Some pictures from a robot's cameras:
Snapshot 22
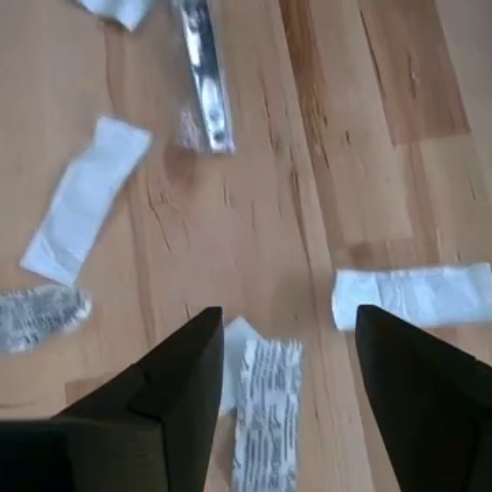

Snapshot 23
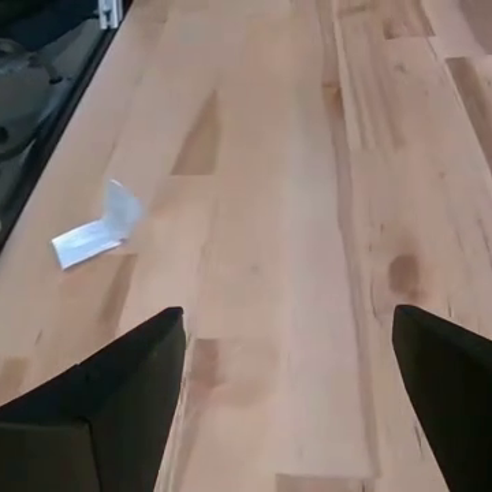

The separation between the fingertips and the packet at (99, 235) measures 20.7 centimetres.
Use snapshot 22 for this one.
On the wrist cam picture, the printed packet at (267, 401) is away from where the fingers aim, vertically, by 8.0 centimetres down.
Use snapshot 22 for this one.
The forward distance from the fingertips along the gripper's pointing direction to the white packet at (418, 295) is 9.6 centimetres.
